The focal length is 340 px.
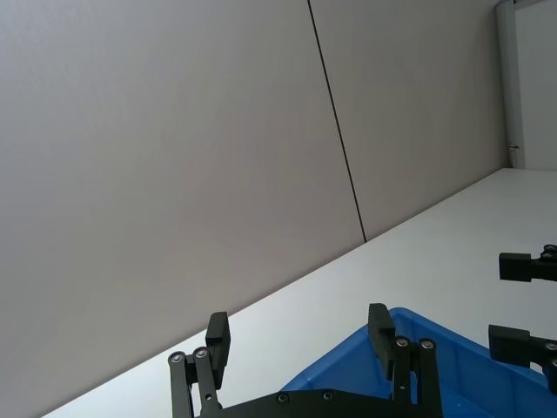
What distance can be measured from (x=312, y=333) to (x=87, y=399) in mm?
309

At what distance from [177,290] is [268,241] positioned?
0.516ft

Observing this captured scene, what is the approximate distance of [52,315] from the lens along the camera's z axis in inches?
16.70

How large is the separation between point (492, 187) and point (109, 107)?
727 millimetres

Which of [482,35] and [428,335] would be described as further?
[482,35]

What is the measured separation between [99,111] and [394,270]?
18.81 inches

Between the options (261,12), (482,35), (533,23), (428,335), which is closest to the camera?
(428,335)

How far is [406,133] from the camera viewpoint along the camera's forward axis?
0.652 metres

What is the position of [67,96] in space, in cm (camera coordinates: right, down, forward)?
(-25.7, -13.0, 41.2)

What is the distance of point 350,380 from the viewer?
314 mm

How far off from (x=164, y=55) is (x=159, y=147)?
0.122m

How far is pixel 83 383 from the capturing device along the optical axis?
1.487ft

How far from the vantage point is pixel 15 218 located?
0.394m

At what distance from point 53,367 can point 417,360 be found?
0.471m

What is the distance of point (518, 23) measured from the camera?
0.648m

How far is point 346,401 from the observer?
11.9 cm

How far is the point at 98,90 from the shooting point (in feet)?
1.395

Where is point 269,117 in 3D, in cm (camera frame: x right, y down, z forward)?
(-1.6, -13.2, 52.7)

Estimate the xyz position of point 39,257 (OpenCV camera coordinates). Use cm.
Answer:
(-29.0, 6.4, 41.0)

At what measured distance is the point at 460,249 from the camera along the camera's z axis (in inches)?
21.61

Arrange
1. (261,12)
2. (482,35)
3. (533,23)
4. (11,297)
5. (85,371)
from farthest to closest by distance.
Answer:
(482,35) → (533,23) → (261,12) → (85,371) → (11,297)

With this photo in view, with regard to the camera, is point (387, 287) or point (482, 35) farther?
point (482, 35)

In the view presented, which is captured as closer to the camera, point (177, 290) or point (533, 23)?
point (177, 290)
